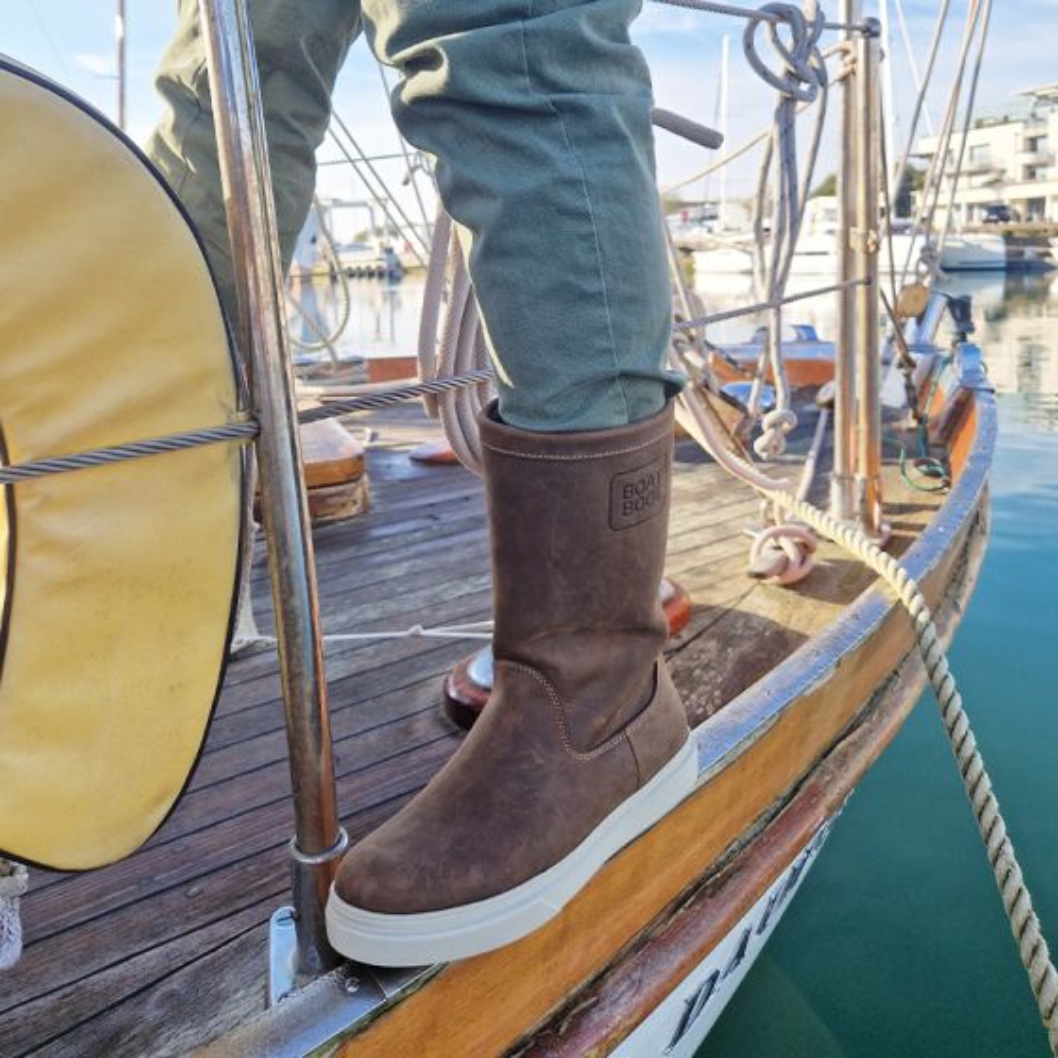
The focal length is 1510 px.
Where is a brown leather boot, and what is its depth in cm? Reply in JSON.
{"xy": [543, 709], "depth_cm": 93.1}
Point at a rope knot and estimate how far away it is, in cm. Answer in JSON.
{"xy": [783, 552], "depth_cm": 161.0}
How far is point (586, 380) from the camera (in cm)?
89.8
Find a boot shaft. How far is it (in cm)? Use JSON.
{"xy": [580, 560], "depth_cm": 92.3}
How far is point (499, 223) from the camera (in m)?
0.873
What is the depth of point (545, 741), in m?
0.928
